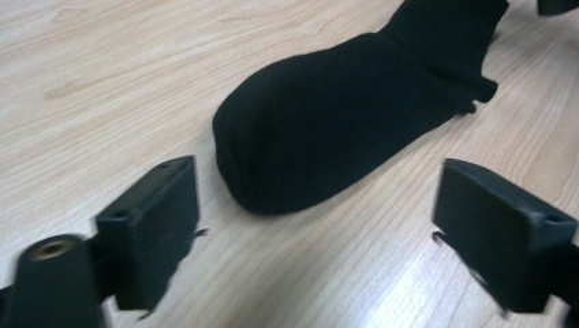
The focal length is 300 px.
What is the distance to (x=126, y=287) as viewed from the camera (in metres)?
0.065

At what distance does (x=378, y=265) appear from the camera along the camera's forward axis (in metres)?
0.142

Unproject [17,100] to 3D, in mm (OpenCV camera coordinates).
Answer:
(-143, -33, 154)

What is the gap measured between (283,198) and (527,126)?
7.41 inches

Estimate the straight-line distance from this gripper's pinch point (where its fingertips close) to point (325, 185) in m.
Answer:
0.040

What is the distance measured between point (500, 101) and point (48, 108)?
0.948ft

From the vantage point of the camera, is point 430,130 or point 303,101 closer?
point 303,101

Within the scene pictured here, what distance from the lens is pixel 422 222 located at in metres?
0.157

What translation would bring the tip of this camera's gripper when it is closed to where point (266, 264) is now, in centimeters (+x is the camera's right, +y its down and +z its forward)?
(-2.0, 3.8, 2.0)

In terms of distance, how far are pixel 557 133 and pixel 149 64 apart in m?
0.281

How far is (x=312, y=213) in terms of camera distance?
149 mm

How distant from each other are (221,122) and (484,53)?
208 mm

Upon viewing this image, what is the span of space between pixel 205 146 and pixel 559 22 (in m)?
0.361

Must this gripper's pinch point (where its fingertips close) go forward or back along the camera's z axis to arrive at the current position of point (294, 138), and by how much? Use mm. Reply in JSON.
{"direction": "forward", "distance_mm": 42}

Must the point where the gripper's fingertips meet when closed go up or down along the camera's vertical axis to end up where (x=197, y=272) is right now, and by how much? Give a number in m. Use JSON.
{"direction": "down", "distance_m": 0.039}

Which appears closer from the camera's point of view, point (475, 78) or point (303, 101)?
point (303, 101)

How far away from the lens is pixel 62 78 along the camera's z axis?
6.51 inches

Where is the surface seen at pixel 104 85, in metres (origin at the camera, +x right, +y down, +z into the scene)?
(-0.105, -0.045, 0.167)

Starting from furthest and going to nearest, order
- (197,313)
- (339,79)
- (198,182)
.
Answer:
(339,79) > (198,182) > (197,313)

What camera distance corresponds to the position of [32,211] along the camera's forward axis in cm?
12.9

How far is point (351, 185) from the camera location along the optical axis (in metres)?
0.161

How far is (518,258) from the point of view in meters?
0.064

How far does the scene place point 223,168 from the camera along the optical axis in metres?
0.147

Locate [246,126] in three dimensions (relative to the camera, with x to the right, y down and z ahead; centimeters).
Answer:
(-2.2, -1.9, 15.2)

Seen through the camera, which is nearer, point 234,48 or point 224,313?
point 224,313

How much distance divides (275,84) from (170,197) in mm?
110

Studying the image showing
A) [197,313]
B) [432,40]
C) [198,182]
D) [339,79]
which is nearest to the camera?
[197,313]
